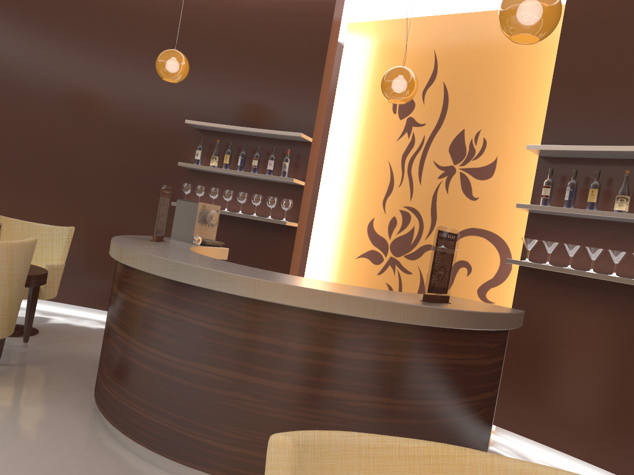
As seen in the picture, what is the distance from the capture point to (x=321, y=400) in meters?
2.68

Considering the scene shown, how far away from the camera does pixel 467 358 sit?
297 cm

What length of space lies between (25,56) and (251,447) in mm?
5305

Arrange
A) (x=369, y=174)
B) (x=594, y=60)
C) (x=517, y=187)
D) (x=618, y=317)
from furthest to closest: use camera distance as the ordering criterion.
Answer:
(x=369, y=174) → (x=517, y=187) → (x=594, y=60) → (x=618, y=317)

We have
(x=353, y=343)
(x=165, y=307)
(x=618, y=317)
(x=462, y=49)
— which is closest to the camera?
(x=353, y=343)

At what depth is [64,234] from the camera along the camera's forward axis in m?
5.25

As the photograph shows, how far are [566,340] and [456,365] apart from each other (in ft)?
5.04

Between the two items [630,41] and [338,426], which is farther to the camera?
[630,41]

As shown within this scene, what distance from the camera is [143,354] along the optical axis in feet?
9.79

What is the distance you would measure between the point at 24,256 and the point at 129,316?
93 cm

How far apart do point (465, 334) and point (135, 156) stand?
440 centimetres

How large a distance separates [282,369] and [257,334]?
0.21 metres

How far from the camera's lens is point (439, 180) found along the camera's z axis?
18.2ft

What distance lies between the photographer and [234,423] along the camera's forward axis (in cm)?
271

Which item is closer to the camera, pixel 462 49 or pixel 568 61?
pixel 568 61

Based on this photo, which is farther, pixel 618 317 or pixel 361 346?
pixel 618 317

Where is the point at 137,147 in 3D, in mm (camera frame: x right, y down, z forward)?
(-1975, -989, 6030)

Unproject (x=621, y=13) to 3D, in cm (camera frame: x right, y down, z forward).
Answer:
(221, -163, 400)

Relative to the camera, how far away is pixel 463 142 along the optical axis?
5.45m

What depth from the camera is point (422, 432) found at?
2.84 meters

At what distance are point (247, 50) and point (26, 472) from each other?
4518 mm

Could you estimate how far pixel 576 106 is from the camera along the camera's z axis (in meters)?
4.15

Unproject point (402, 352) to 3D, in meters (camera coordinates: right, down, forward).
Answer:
(0.43, 0.58, 2.76)
